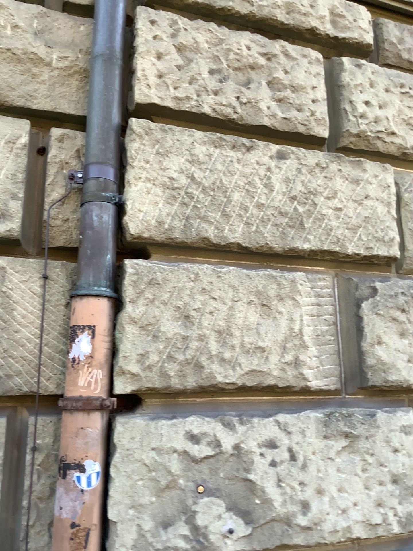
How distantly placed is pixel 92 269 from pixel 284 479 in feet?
3.10

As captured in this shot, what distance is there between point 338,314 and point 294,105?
88cm

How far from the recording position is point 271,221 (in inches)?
68.1

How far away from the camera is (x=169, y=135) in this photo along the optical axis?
1639 mm

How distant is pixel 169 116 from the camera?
5.65 ft

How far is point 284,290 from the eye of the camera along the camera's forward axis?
5.46ft

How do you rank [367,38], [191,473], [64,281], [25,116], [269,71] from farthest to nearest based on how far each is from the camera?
[367,38], [269,71], [25,116], [64,281], [191,473]

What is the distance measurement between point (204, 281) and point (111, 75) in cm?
81

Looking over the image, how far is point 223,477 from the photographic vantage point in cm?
146

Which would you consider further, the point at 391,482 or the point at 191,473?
the point at 391,482

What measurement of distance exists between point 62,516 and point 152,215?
0.95 m

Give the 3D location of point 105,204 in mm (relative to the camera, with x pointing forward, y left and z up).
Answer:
(1569, 345, 224)

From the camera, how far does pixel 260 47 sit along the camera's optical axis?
1887mm

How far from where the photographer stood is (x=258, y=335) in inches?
62.9

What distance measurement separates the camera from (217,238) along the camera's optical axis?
1.65m

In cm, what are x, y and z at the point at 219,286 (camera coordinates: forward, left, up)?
(158, -5, -6)

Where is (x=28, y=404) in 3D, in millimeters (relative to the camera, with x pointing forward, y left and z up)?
(1485, 579, -440)

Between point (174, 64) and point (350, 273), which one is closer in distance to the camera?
point (174, 64)

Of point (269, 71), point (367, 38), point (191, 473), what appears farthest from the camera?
point (367, 38)

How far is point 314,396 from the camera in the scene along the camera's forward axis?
1.70m

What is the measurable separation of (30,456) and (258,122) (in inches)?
57.0

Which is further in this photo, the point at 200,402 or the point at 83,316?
the point at 200,402

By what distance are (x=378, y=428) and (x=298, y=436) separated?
1.08ft
